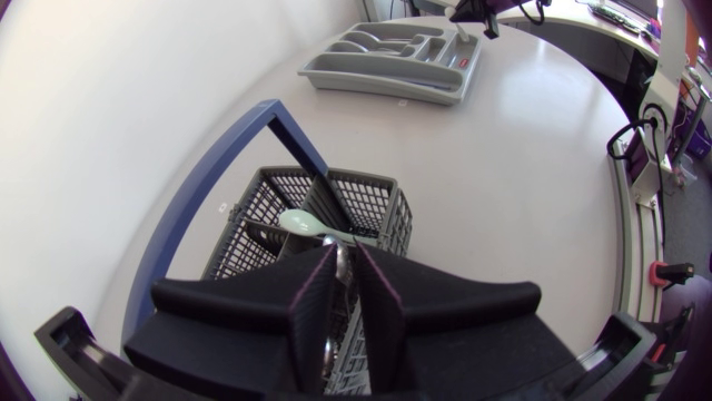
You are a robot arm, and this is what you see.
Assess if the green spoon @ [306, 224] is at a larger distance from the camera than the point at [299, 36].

No.

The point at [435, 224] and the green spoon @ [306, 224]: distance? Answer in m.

My estimate is 0.169 m.

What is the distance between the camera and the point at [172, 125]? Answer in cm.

It's 52.8 cm away.

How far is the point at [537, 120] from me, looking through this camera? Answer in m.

Approximately 0.324 m.

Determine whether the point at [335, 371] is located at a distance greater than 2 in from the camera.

Yes.

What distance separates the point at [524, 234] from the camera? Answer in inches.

About 9.5 in from the camera.

